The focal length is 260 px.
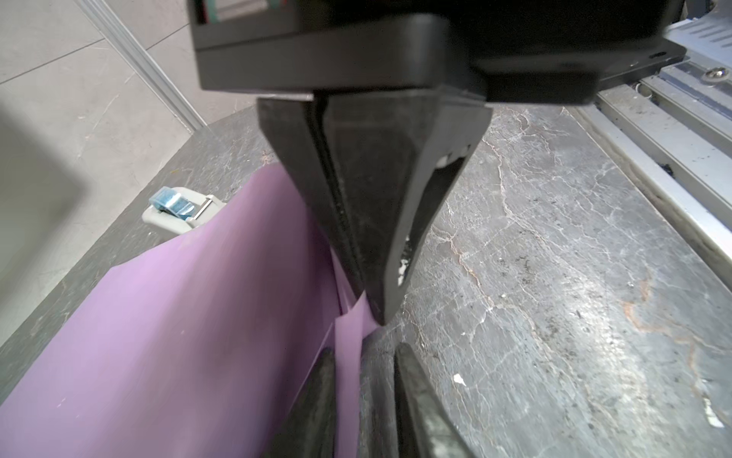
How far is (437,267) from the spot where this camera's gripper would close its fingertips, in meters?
0.099

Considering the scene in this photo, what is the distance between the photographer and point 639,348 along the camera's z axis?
116 millimetres

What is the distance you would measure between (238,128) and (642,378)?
64.7cm

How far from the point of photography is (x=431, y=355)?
0.475 feet

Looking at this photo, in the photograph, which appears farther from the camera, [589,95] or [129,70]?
[129,70]

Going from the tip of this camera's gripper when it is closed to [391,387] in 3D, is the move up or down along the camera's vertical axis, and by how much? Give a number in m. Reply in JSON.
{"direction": "down", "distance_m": 0.038}

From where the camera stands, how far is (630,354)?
0.116 meters

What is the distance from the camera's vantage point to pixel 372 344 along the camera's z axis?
0.526 ft

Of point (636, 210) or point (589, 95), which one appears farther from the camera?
point (636, 210)

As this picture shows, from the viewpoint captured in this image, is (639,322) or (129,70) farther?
(129,70)

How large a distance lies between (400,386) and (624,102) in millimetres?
270

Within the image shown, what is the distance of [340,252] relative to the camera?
3.11 inches

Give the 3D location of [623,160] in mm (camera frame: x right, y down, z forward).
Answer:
(177, -36, 175)

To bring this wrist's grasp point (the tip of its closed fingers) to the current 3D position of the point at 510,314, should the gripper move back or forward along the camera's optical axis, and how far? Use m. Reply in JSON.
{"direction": "forward", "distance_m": 0.049}

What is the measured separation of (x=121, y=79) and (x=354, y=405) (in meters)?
0.815

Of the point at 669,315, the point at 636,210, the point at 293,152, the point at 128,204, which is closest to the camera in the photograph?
the point at 293,152

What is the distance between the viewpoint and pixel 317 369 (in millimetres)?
79

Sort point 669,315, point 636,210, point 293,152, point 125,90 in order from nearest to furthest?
point 293,152, point 669,315, point 636,210, point 125,90

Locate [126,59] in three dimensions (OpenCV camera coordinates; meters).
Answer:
(-0.559, -0.344, 0.597)

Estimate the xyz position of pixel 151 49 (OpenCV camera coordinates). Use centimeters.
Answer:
(-51.3, -37.4, 61.0)

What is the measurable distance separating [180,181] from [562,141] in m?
0.579

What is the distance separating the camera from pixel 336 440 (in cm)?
9.0

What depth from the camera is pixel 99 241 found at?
44.8cm

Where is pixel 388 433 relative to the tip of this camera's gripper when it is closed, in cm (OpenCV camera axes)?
(1.3, 5.2, 3.6)

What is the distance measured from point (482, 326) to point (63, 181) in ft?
2.257

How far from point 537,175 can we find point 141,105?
0.810 meters

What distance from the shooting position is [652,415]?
0.336 ft
